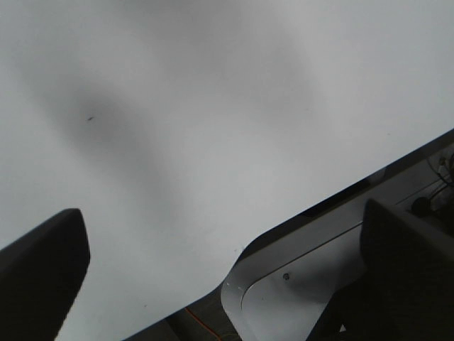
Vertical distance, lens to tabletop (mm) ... 218
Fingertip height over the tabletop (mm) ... 112
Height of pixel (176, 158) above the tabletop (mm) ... 0
